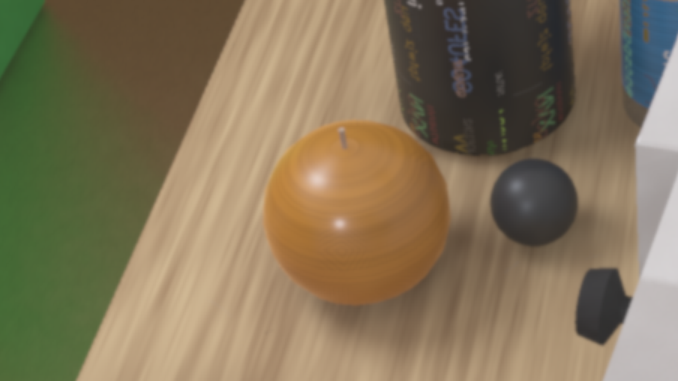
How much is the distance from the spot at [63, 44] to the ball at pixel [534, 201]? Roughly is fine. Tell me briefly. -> Roughly 1.33 m in a straight line.
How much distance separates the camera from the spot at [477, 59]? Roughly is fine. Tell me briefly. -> The spot at [477, 59] sits about 0.74 m away.
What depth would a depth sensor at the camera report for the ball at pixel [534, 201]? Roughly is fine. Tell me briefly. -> The camera is 0.71 m from the ball at pixel [534, 201].
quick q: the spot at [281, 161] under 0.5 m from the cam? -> nope
